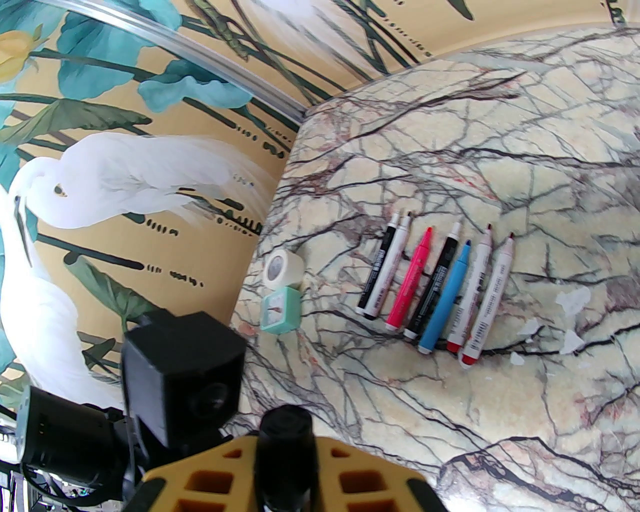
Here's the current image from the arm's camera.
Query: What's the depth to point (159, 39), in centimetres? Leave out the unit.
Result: 59.5
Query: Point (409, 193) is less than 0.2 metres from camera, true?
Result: no
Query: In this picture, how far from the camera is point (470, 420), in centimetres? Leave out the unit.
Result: 24.3
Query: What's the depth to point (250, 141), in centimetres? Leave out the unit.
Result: 75.8
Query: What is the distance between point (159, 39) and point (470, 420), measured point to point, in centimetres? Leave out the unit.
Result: 86.7
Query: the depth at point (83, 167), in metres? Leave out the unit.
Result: 0.568
